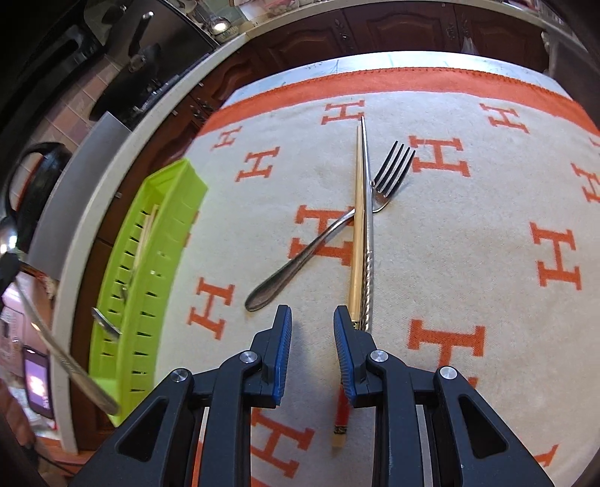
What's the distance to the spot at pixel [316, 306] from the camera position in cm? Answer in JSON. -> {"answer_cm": 14.2}
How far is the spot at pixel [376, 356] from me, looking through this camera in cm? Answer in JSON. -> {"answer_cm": 7.8}
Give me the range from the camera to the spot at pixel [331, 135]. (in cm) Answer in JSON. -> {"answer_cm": 20.0}
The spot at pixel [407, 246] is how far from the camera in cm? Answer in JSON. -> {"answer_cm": 13.4}
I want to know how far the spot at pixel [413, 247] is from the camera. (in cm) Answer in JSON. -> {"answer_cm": 13.2}
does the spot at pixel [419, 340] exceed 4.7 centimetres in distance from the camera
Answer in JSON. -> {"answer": true}
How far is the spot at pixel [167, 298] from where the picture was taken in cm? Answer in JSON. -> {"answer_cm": 20.2}
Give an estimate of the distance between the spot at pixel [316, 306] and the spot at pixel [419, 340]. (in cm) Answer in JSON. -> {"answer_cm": 6.6}
